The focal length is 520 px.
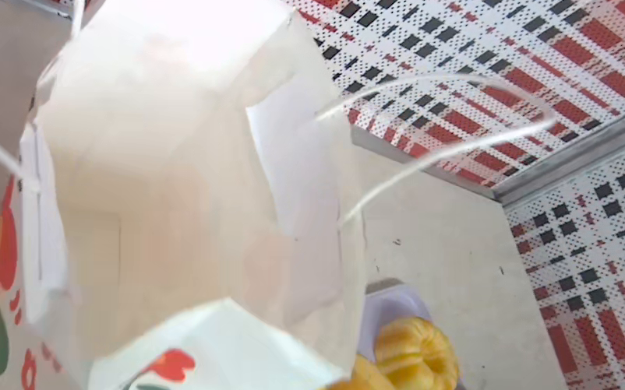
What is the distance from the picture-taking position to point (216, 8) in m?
0.272

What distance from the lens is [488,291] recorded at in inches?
33.72

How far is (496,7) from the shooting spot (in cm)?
72.4

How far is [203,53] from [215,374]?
16.8 centimetres

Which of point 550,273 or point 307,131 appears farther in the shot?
point 550,273

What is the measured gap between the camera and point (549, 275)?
3.278ft

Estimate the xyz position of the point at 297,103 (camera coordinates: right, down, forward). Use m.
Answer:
(-0.011, -0.047, 0.294)

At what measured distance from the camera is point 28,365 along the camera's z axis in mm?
208

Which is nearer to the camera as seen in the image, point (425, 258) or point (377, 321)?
point (377, 321)

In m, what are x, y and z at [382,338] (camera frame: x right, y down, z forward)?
(0.069, 0.150, 0.637)

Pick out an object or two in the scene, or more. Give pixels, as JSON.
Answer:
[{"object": "paper bag", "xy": [190, 198]}]

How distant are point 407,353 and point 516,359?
11.00 inches

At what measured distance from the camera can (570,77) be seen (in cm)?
85.8

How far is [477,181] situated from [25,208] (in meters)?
0.954

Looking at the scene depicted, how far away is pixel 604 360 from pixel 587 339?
0.033m

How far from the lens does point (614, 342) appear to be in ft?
2.995

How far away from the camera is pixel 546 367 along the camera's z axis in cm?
86.5

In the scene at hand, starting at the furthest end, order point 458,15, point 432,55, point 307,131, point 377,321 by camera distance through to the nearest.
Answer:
1. point 432,55
2. point 458,15
3. point 377,321
4. point 307,131
